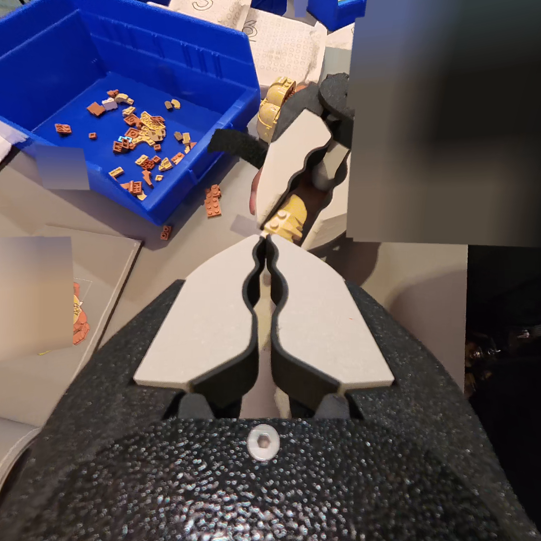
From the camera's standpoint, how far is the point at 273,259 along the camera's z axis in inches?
4.29

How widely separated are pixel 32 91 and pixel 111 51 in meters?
0.123

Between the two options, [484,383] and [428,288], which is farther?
[428,288]

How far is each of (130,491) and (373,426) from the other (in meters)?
0.044

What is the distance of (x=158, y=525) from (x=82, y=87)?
0.542 m

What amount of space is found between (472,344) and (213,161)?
31.9 cm

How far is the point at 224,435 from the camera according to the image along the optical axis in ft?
0.168

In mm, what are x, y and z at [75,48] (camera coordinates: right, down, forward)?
(-276, -313, 362)

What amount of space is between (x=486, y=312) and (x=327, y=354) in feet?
0.813

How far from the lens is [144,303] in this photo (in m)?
0.267

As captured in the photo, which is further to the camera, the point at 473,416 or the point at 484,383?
the point at 484,383

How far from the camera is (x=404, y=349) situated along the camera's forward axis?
0.072 m

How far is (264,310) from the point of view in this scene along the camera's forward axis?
262mm

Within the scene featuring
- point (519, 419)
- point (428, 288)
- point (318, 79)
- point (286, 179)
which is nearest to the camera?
point (286, 179)

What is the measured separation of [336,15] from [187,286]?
701mm

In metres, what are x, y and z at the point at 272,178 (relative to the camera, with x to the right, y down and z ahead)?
(0.001, -0.053, 0.152)

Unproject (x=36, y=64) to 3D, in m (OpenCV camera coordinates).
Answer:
(-0.306, -0.269, 0.336)

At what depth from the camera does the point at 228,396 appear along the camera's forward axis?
73mm

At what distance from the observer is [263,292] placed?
0.269m

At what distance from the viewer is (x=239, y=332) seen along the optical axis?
0.076m

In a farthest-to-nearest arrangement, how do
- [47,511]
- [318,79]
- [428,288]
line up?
[318,79], [428,288], [47,511]

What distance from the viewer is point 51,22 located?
0.330 meters

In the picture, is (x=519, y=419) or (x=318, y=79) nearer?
(x=519, y=419)
